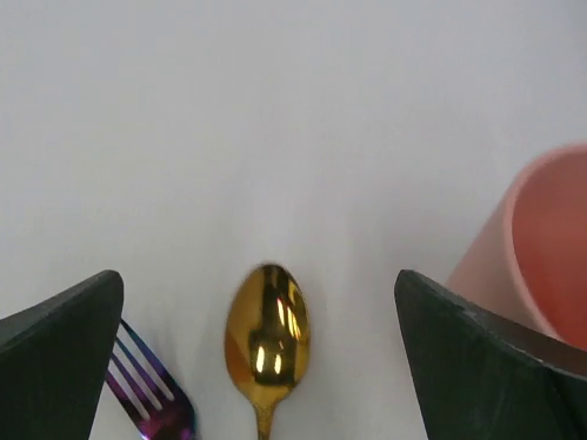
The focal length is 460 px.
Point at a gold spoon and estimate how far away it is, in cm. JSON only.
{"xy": [267, 319], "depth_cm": 21.4}
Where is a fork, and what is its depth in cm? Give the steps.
Pixel: (166, 428)
Edge pixels: (139, 431), (187, 399)
Apparent size = sqrt((187 - 139)^2 + (431 - 399)^2) = 58 px
Real size: about 2.6 cm
Distance from the camera = focal length * real size / apparent size = 460 * 2.6 / 58 = 20.6 cm
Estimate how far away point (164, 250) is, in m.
0.260
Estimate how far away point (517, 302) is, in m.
0.139
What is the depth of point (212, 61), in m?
0.336
